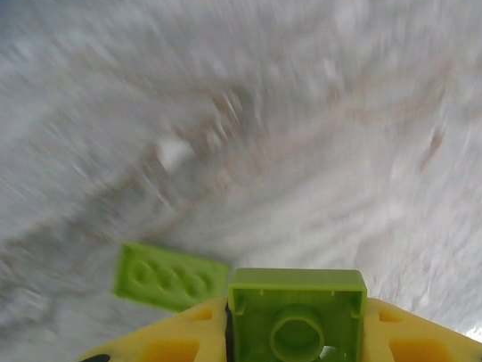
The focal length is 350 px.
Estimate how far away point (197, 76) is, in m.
0.21
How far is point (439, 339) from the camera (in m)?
0.07
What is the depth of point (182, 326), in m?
0.07
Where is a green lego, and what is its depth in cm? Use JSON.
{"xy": [163, 278], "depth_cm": 19.5}
